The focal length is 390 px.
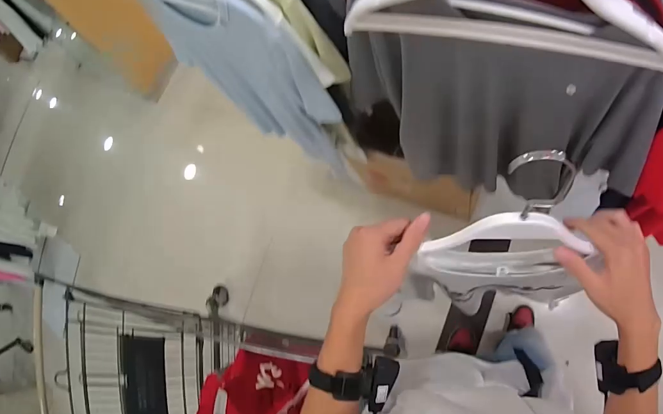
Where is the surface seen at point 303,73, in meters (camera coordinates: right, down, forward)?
(-0.043, -0.183, 0.526)

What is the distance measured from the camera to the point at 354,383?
0.420 m

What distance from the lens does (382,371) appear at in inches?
17.51

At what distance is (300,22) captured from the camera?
47.5 centimetres

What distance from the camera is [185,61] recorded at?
73.5 cm

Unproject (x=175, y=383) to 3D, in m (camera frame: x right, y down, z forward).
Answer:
(-0.487, 0.529, 1.030)

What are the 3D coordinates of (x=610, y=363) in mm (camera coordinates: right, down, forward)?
(312, 202, 354)

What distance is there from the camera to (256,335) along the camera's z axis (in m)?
1.084

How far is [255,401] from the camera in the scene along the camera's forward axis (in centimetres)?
100.8

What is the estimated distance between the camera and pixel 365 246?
16.44 inches

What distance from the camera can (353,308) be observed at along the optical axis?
0.417 metres

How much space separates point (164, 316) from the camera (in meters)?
1.011
